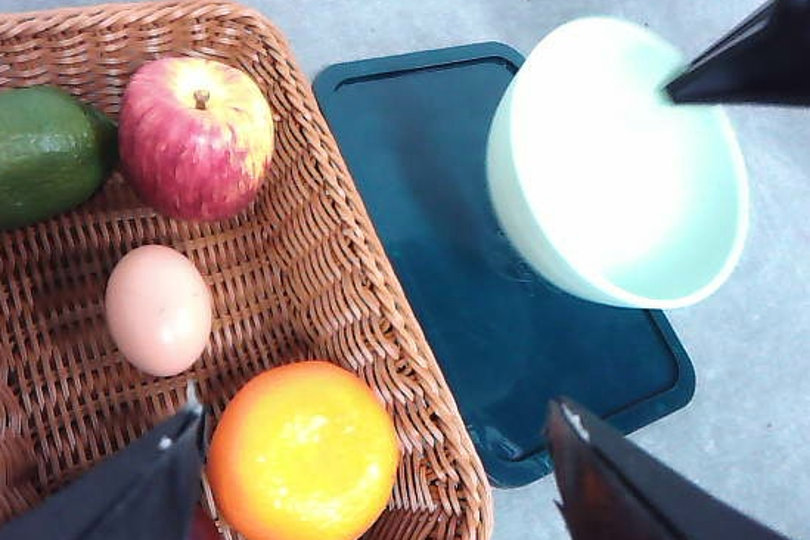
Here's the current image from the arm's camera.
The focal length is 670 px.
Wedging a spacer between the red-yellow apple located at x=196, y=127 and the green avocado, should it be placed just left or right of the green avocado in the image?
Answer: Right.
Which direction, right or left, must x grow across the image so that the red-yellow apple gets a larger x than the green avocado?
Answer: Right.
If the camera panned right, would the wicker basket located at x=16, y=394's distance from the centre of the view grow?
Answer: Yes.
